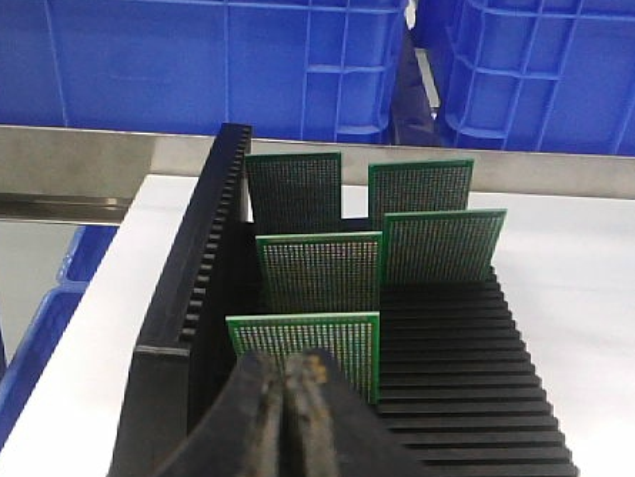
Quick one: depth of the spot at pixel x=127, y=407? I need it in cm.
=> 25.7 centimeters.
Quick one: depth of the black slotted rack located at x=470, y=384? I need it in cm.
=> 33.7 centimeters.
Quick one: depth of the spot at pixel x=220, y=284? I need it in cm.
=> 32.2 centimeters.
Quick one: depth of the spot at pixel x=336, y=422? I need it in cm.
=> 8.8 centimeters.
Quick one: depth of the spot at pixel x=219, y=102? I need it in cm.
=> 57.3 centimeters.
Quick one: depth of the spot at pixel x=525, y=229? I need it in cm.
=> 55.3 centimeters.
